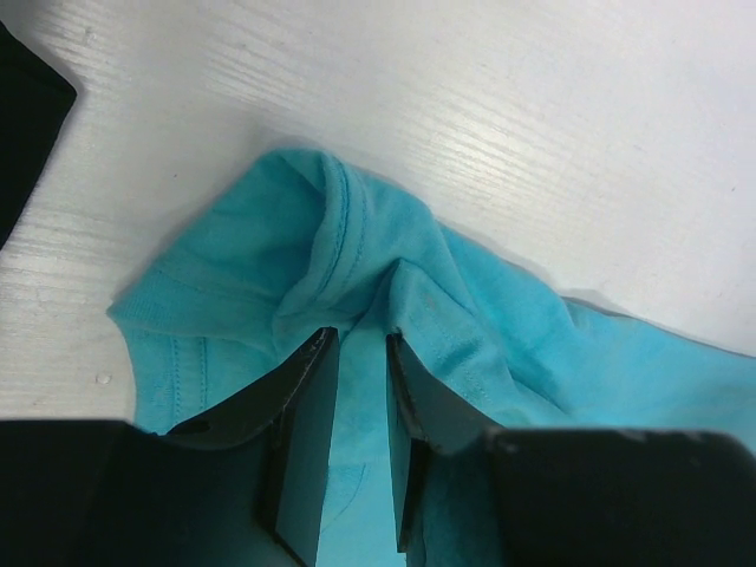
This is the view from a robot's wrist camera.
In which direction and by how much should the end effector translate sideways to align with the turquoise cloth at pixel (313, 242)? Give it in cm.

I'd say 1.4 cm to the left.

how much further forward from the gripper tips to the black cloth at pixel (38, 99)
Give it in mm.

It's 12 mm.

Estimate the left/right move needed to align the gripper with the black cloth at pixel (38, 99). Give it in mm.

My estimate is 68 mm to the left.

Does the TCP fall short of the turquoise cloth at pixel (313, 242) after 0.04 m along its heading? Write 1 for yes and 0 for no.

0

